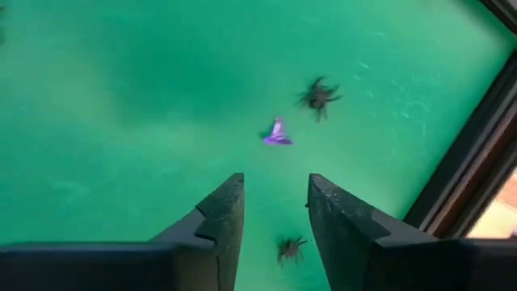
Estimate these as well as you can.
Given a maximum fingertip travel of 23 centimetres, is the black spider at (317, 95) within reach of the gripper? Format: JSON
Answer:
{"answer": true}
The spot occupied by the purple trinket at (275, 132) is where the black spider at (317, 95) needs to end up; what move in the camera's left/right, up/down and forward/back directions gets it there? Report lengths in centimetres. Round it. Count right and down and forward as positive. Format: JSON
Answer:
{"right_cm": -3, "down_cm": 3, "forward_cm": 0}
